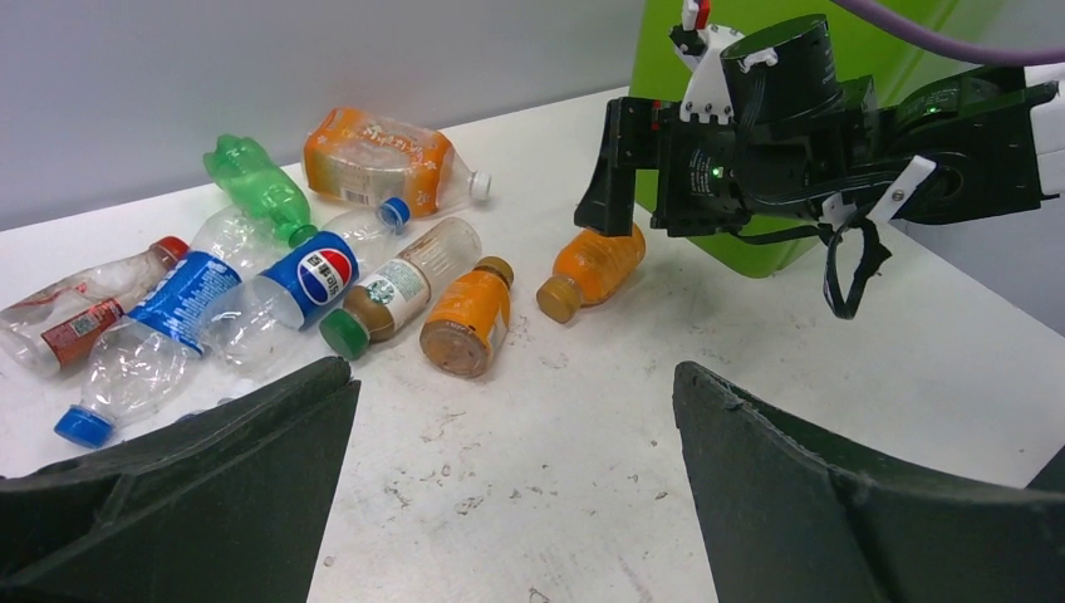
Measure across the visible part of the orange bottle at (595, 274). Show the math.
Real span ~ 6.2 cm
Edges: (567, 246), (613, 292)
Apparent span = sqrt((613 - 567)**2 + (292 - 246)**2) = 65 px
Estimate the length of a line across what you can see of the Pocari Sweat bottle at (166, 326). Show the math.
Real span ~ 22.3 cm
Edges: (78, 444), (249, 218)
Apparent span = sqrt((249 - 78)**2 + (444 - 218)**2) = 283 px
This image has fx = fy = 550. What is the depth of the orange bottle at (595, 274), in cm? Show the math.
Depth = focal length * real span / apparent span = 550 * 6.2 / 65 = 52.5 cm
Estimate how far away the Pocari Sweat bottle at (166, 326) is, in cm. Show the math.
Depth = focal length * real span / apparent span = 550 * 22.3 / 283 = 43.3 cm
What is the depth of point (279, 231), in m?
0.528
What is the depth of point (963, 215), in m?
0.276
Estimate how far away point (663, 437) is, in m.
0.452
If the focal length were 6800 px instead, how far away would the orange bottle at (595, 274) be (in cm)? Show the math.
Depth = focal length * real span / apparent span = 6800 * 6.2 / 65 = 648.6 cm
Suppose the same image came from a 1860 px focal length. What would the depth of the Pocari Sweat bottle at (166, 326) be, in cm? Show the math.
Depth = focal length * real span / apparent span = 1860 * 22.3 / 283 = 146.6 cm
